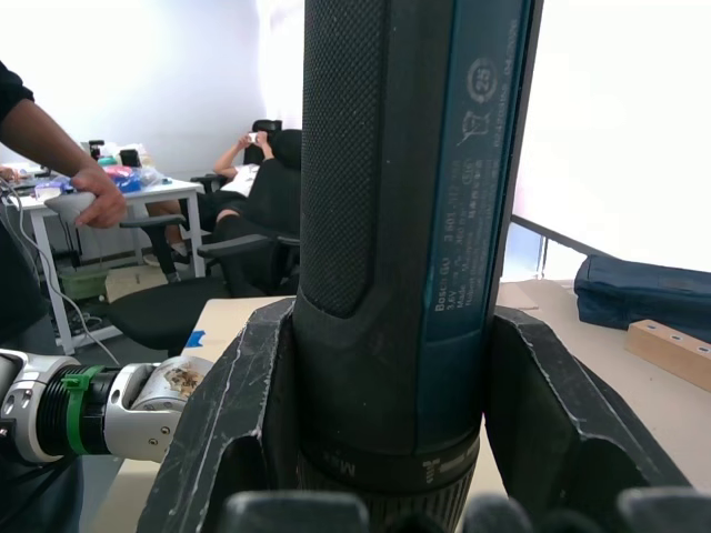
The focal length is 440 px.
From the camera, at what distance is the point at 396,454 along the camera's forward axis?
0.074 m

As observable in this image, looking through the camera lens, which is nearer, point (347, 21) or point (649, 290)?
point (347, 21)

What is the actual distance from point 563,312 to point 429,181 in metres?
0.652

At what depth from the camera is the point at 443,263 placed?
0.063 m

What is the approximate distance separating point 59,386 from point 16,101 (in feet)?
2.167

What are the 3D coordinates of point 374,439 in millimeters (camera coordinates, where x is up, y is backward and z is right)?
(-30, -74, 3)

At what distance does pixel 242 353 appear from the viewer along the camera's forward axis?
0.070 m

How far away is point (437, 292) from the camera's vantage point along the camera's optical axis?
0.211 ft

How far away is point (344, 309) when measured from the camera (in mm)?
67

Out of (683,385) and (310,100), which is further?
(683,385)

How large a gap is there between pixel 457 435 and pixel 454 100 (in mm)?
56

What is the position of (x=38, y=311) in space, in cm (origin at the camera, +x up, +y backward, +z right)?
(-7.8, -70.8, -52.4)

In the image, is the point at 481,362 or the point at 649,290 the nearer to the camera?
the point at 481,362

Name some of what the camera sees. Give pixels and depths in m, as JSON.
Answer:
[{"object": "screwdriver", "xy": [406, 222], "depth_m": 0.060}]

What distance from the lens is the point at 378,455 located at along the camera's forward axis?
0.074 metres

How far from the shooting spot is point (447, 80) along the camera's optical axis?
0.185ft

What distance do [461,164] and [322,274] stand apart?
0.087 ft

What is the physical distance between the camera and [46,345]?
0.731m
